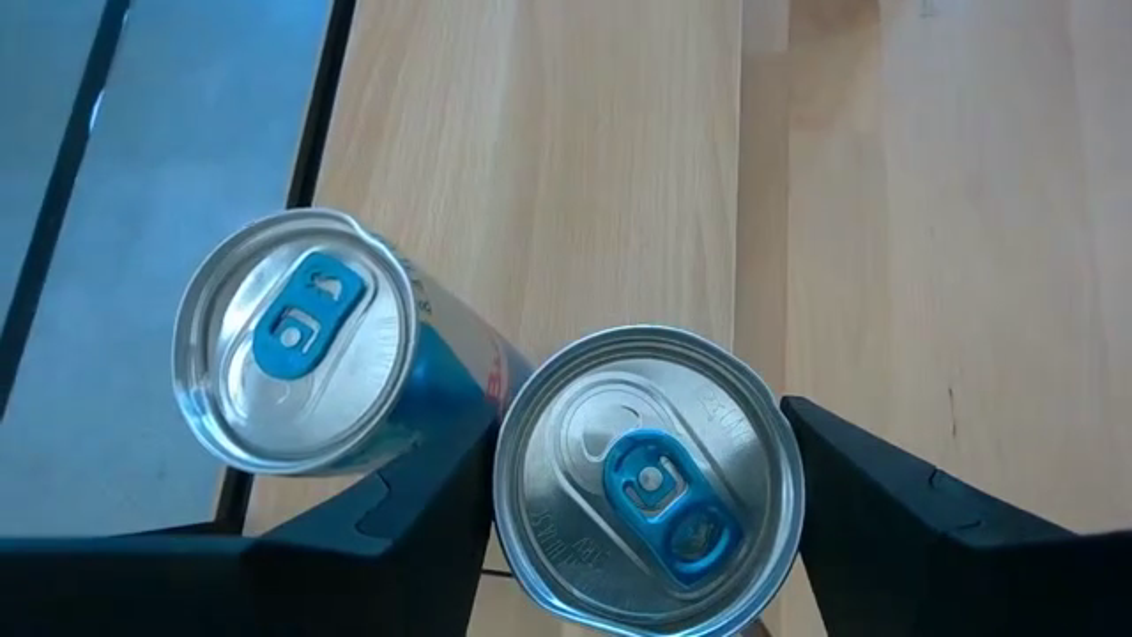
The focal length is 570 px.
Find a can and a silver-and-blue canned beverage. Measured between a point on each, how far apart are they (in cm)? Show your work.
Can: pixel (650, 485), depth ≈ 8.9 cm
Silver-and-blue canned beverage: pixel (340, 361), depth ≈ 10.5 cm
Difference in the image plane ≈ 5.7 cm
Depth difference = 10.5 - 8.9 = 1.6 cm
Total distance = √(difference in the image plane² + depth difference²) = √(5.7² + 1.6²) = 5.9 cm
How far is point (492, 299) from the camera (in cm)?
24.8
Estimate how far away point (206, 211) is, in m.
1.300
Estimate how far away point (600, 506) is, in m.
0.089
